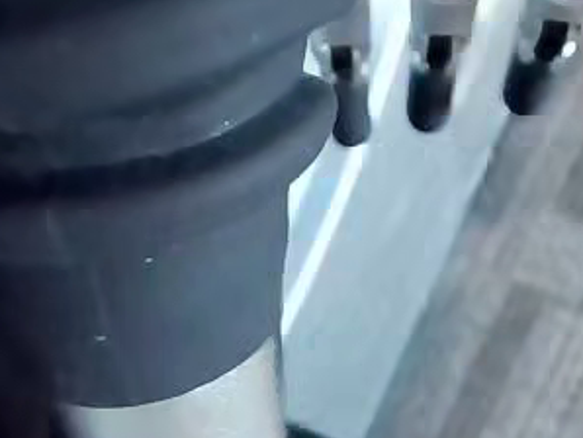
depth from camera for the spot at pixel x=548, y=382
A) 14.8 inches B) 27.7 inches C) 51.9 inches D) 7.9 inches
A
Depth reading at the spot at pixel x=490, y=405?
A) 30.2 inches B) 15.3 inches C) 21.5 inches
B
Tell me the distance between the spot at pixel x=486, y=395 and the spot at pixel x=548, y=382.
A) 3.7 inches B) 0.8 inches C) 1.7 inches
C
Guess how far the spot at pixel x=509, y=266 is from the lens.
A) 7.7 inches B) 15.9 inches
B
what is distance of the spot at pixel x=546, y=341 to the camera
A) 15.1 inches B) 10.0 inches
A
